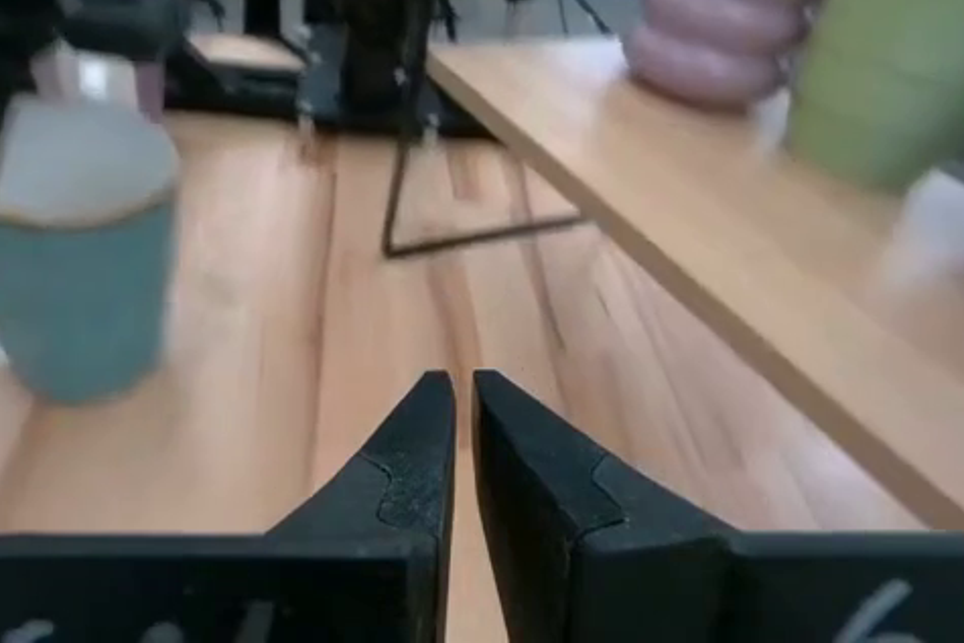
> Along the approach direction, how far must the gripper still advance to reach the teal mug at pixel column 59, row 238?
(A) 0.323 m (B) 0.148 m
B
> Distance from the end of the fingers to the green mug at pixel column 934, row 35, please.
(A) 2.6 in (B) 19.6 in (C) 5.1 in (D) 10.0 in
D
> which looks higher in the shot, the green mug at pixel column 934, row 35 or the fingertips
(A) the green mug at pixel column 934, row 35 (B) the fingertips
A
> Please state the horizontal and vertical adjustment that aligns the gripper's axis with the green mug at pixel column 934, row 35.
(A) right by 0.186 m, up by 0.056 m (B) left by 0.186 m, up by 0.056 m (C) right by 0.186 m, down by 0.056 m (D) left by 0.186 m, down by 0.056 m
A
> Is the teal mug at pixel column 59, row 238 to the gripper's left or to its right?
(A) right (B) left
B
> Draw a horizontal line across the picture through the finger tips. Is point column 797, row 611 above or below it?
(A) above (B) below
B
